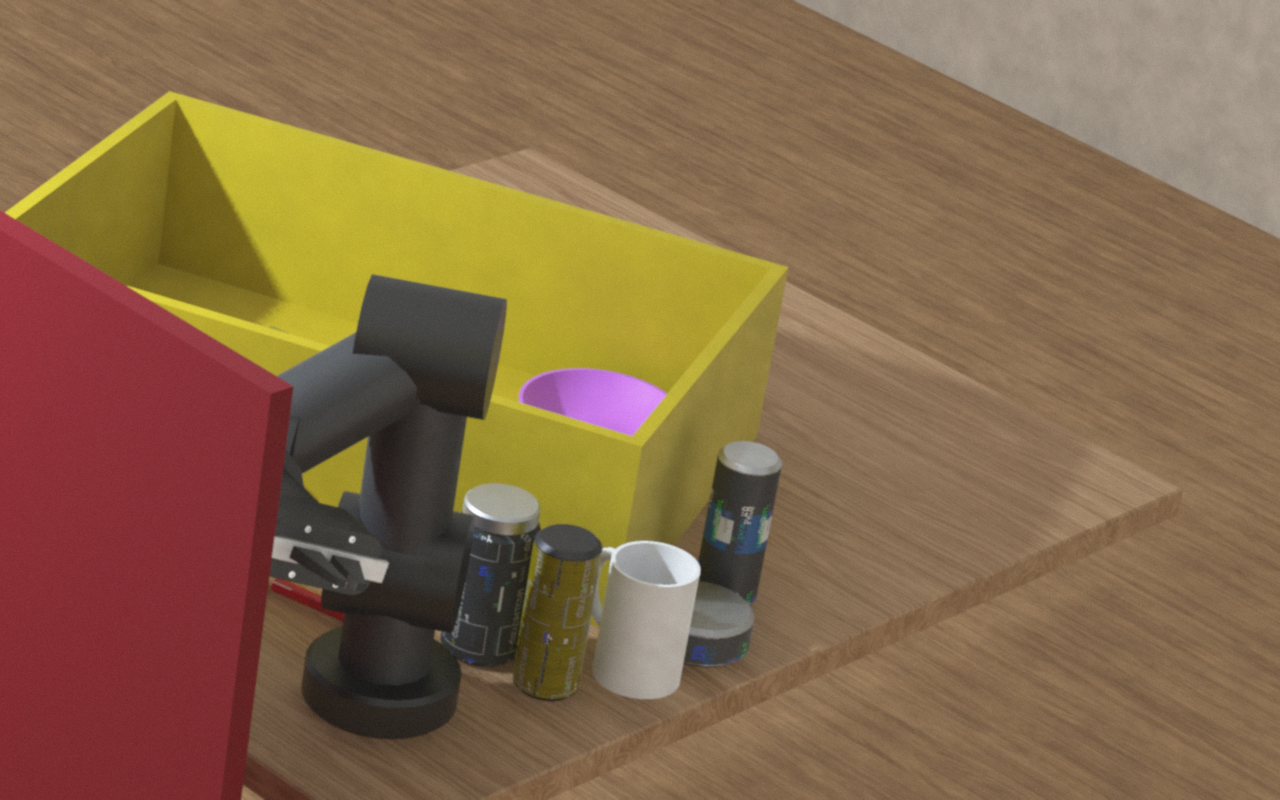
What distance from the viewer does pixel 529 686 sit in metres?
3.032

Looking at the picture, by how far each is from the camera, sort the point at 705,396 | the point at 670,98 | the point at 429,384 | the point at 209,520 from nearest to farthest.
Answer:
the point at 209,520
the point at 429,384
the point at 705,396
the point at 670,98

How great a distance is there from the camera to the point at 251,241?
3575 millimetres

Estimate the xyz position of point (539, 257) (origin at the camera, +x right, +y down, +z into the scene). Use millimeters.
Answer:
(-90, -128, 3483)

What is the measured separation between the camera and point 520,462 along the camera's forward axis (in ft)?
10.225

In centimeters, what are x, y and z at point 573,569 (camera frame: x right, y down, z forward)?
(-5.1, 13.0, 298.1)

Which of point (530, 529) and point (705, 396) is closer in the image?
point (530, 529)

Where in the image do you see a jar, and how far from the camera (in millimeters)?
(495, 575), 3026 millimeters

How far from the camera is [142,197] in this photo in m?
3.531

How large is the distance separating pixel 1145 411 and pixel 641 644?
2.720 meters

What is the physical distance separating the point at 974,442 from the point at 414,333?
0.878 metres

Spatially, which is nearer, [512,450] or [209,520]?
[209,520]

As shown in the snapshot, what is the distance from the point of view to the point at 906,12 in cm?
675.2

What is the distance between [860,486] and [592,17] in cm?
336.0

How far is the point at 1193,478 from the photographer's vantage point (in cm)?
548.4

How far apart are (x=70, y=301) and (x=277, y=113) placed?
3.535m

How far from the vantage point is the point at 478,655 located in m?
3.058

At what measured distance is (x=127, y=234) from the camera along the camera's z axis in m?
3.522
